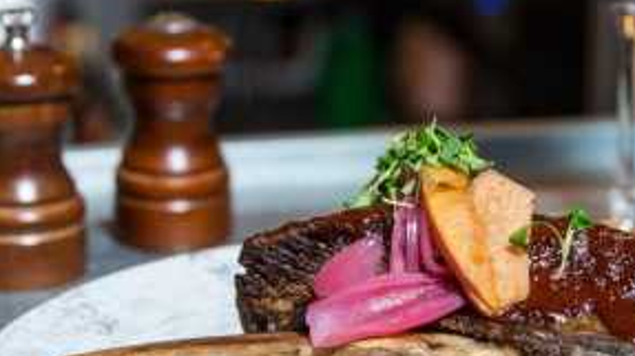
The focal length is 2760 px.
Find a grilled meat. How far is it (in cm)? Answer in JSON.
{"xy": [552, 328], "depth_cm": 81.5}
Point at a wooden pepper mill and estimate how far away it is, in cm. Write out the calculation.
Position in the image: (21, 164)
Edges: (16, 9), (23, 288)
Span in pixels = √((23 - 16)² + (288 - 9)²) = 279 px
True span ≈ 10.3 cm
Distance = focal length · true span / span in pixels = 2760 · 10.3 / 279 = 101.9 cm
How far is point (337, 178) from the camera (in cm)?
118.5
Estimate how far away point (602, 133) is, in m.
1.225
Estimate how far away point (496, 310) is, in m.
0.816
